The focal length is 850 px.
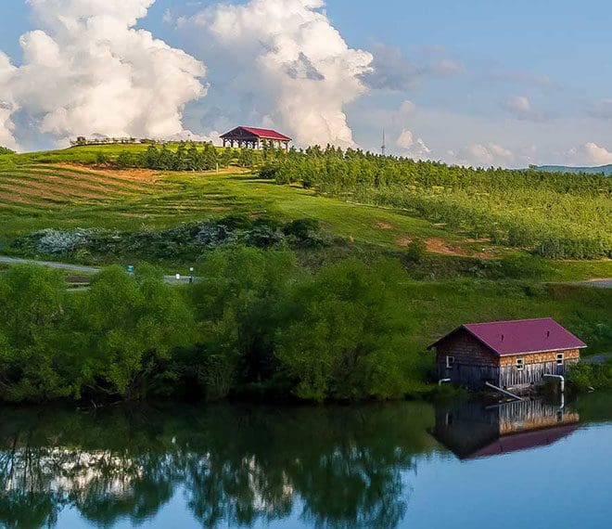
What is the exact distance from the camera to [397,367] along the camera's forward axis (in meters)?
51.3

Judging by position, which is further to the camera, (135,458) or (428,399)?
(428,399)

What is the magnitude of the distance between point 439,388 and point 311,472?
54.4ft

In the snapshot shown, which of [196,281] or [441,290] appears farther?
[441,290]

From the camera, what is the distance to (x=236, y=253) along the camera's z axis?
54656 mm

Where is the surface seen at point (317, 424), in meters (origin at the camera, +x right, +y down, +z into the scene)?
(0.63, 8.76, 46.78)

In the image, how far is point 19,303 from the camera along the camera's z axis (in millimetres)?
49562

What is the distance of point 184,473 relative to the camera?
1553 inches

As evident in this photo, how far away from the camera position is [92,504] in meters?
35.1

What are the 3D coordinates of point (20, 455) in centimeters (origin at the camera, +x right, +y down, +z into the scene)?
(-1401, 936, 4200)

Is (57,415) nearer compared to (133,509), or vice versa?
(133,509)

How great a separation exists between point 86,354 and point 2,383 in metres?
5.50

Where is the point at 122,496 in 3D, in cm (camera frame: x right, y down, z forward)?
(-771, 978, 3597)

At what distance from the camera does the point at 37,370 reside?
48.8 metres

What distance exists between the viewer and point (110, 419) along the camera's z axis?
48.0 m

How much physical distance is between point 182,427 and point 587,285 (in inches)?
1708

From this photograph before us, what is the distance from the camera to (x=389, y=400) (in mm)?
51531

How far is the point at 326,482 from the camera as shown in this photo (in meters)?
38.0

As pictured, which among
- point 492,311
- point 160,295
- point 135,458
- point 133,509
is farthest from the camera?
point 492,311

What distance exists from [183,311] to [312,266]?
28.8 metres

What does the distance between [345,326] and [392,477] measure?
500 inches

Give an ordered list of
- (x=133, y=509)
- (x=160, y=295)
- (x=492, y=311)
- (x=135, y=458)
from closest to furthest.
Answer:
(x=133, y=509) < (x=135, y=458) < (x=160, y=295) < (x=492, y=311)

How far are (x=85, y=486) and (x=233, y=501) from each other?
683cm
